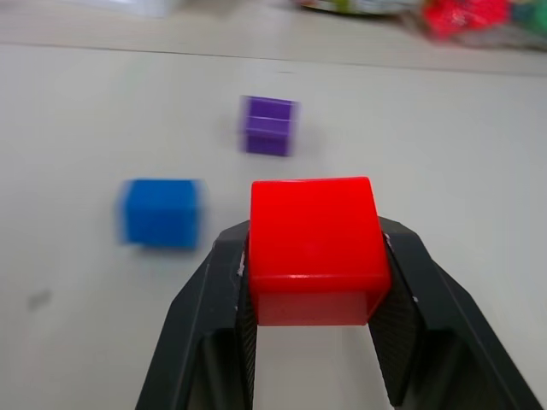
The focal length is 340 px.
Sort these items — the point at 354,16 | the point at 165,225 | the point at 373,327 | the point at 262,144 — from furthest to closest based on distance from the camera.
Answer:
the point at 354,16, the point at 262,144, the point at 165,225, the point at 373,327

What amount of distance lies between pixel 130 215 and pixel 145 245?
1.7 centimetres

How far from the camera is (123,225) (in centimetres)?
13.8

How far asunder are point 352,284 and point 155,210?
0.320ft

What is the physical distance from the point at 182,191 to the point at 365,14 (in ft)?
1.176

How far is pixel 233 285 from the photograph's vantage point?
63mm

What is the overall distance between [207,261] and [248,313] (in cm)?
1.3

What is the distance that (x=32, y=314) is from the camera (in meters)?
0.125

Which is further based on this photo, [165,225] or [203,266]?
[165,225]

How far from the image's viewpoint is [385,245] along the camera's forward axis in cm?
7.3

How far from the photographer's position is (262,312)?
7.9 centimetres

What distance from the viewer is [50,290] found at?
0.434ft

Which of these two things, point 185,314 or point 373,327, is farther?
point 373,327

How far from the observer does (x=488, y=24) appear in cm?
35.4

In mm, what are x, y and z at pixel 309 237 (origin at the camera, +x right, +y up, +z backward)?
(8, -8, -72)

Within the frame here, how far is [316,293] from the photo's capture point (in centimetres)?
6.9

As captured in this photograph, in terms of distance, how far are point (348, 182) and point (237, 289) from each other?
36mm

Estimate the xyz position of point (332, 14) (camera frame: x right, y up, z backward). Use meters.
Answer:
(0.073, 0.236, -0.416)

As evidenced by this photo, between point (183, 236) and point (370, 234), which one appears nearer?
point (370, 234)

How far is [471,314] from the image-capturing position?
6.1 cm

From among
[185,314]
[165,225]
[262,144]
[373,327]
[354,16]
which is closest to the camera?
[185,314]

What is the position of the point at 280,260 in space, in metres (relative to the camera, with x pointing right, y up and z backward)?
(0.001, -0.012, -0.071)

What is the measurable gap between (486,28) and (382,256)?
1.338 ft
